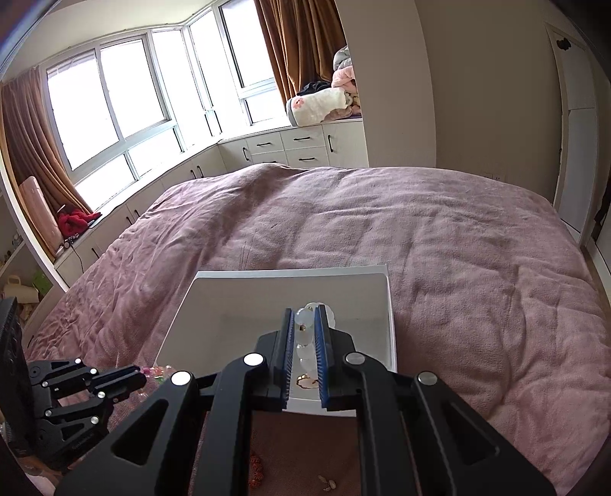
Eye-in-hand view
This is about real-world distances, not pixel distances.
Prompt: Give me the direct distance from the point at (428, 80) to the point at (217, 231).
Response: about 1126mm

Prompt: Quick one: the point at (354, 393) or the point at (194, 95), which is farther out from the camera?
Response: the point at (194, 95)

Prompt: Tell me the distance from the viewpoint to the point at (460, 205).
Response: about 474mm

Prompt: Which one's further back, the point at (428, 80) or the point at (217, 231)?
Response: the point at (428, 80)

